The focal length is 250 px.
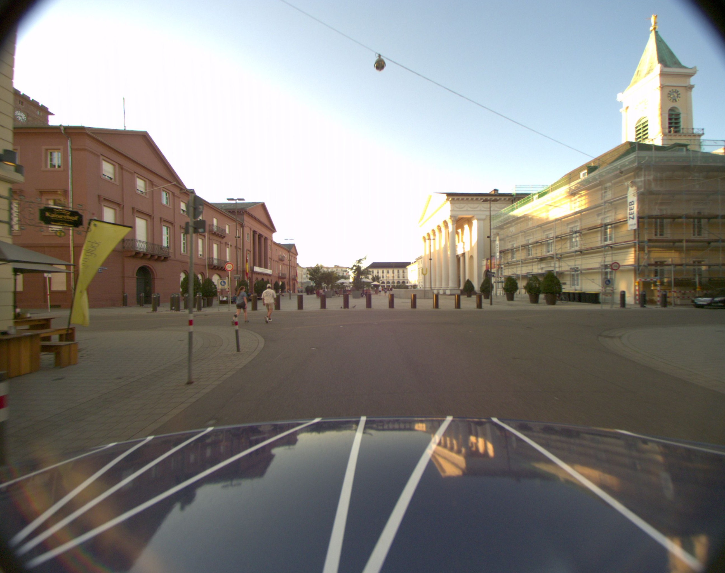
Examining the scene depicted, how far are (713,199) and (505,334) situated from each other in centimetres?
2975

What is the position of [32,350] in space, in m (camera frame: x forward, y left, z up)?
(4.74, 6.19, -1.13)

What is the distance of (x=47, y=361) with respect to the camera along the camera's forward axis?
16.5ft

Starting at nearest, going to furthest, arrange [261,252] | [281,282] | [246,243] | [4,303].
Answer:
[4,303]
[246,243]
[261,252]
[281,282]

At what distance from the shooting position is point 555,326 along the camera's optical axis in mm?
10897

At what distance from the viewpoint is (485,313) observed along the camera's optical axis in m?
15.9

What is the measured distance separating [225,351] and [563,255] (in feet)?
113

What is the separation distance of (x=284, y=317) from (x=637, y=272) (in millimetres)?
29059

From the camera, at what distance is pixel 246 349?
7.21 meters

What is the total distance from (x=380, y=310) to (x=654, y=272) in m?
24.6

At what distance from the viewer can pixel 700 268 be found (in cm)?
2221

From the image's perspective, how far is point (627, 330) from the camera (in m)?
10.1

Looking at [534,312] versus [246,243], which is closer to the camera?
[534,312]

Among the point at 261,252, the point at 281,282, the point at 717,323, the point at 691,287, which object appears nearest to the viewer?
the point at 717,323

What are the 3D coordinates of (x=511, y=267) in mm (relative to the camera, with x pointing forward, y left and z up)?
(39042, -22617, 3305)

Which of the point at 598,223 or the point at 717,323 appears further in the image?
the point at 598,223

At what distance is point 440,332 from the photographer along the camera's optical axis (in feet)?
31.5

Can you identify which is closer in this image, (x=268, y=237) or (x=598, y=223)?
(x=598, y=223)

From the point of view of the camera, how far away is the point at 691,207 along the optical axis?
72.0 feet

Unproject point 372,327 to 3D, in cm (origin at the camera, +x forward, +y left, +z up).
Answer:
(1066, -34, -158)

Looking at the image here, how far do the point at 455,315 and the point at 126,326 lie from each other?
16703mm

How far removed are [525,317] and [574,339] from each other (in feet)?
18.4

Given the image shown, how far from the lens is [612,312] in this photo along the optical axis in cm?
1586
